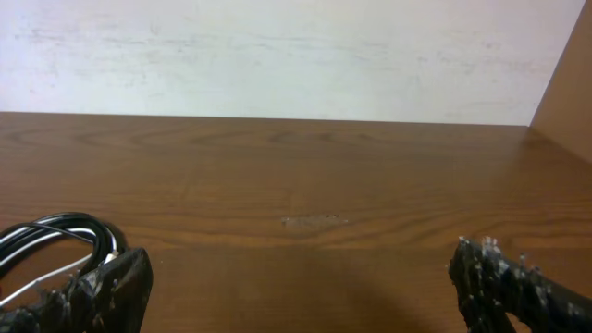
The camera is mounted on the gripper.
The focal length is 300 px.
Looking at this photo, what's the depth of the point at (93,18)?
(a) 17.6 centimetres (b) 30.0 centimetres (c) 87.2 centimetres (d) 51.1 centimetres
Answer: d
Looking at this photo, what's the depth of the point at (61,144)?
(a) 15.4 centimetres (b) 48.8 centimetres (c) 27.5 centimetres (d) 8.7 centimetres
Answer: b
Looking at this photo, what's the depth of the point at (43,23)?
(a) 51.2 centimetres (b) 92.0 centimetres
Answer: a
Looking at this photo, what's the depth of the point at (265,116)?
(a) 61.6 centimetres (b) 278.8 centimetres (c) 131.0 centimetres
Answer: a
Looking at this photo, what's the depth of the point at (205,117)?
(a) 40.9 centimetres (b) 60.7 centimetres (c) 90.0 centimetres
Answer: b
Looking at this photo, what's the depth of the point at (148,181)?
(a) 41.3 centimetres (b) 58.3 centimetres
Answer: a
